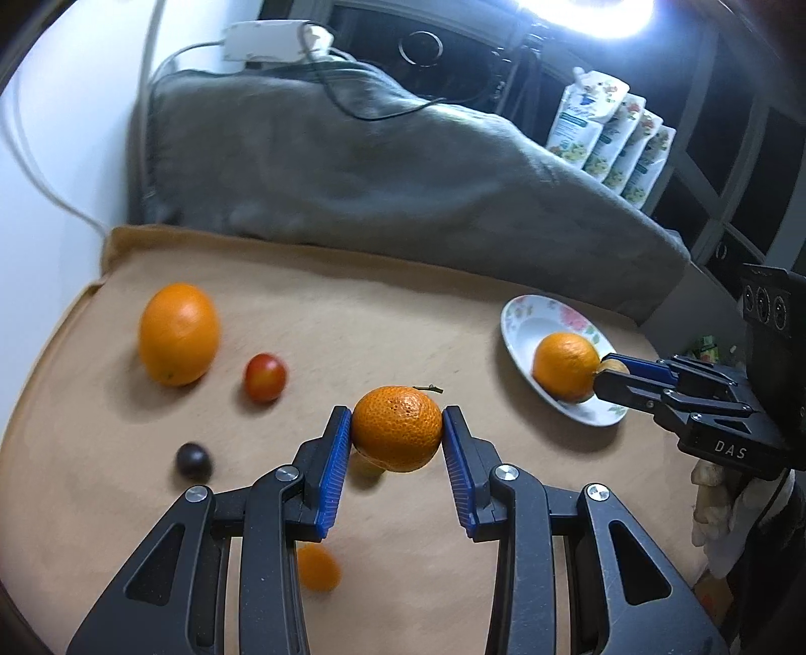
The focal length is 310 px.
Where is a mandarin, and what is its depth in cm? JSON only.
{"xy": [396, 427], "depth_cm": 10.3}
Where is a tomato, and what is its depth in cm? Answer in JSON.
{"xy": [264, 377], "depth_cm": 19.2}
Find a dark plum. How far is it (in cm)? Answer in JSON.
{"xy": [193, 459], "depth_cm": 13.9}
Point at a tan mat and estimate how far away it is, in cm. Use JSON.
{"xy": [403, 312], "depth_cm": 30.8}
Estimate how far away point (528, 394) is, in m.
0.27
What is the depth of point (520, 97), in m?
0.32
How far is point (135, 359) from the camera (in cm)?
18.1
